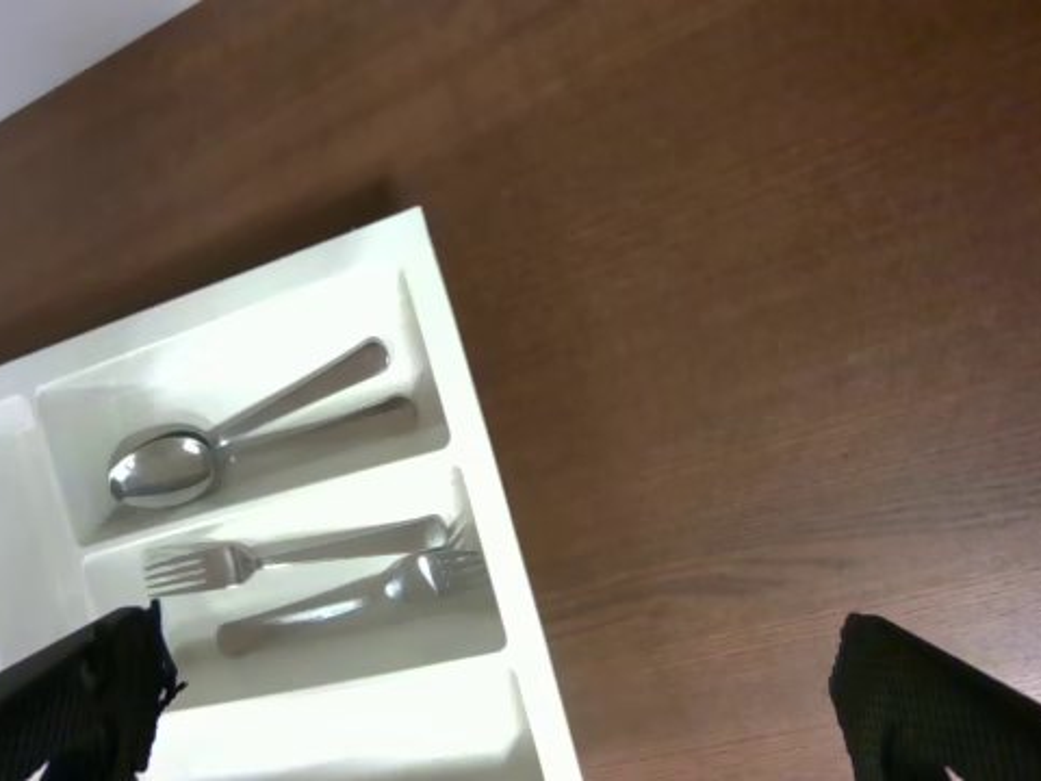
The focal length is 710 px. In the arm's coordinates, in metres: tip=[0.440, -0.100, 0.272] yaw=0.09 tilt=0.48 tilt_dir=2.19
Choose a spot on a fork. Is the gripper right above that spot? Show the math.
Fork: pixel (213, 567)
Spot straight below the gripper: (634, 445)
Error right in the picture: about -0.249 m
Error up in the picture: about -0.081 m
Picture right, in the arm's axes = (cos(yaw), sin(yaw)) = (cos(0.09), sin(0.09)) = (0.996, 0.090)
Picture up, in the arm's axes = (-sin(yaw), cos(yaw)) = (-0.090, 0.996)
Move = error right * picture right + error up * picture up = -0.249 * (0.996, 0.090) + (-0.081) * (-0.090, 0.996) = (-0.241, -0.103) m
Target = tip + move = (0.440, -0.100) + (-0.241, -0.103) = (0.199, -0.203) m
Distance to move = sqrt((-0.241)^2 + (-0.103)^2) = 0.262 m
Lined up (within 0.02 m)? 0.262 >= 0.02, so no
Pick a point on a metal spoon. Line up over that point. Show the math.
Metal spoon: pixel (170, 456)
Spot straight below the gripper: (634, 445)
Error right in the picture: about -0.270 m
Error up in the picture: about -0.014 m
Picture right, in the arm's axes = (cos(yaw), sin(yaw)) = (cos(0.09), sin(0.09)) = (0.996, 0.090)
Picture up, in the arm's axes = (-sin(yaw), cos(yaw)) = (-0.090, 0.996)
Move = error right * picture right + error up * picture up = -0.270 * (0.996, 0.090) + (-0.014) * (-0.090, 0.996) = (-0.268, -0.038) m
Target = tip + move = (0.440, -0.100) + (-0.268, -0.038) = (0.172, -0.138) m
Distance to move = sqrt((-0.268)^2 + (-0.038)^2) = 0.271 m
Lined up before the move (within 0.02 m)? 0.271 >= 0.02, so no
